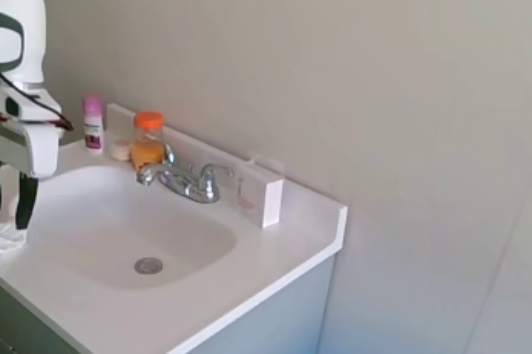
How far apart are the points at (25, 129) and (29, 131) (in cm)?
0.9
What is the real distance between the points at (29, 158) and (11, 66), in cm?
12.5
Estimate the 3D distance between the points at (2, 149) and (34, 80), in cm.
11.7
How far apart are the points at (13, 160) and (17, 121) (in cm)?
6.7
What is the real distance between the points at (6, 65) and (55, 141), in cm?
12.0
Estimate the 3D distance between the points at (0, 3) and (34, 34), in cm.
6.4
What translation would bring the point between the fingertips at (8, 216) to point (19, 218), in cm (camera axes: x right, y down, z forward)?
3.1, 0.6, -4.3
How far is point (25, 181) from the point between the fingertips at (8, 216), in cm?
9.8
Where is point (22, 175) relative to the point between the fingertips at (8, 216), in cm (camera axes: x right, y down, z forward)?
4.5, -5.5, -7.1
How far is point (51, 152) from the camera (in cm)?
86.4
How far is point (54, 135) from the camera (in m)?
0.863
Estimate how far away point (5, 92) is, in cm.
84.3
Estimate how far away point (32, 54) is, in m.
0.851
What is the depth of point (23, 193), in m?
0.904
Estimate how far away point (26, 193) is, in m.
0.908
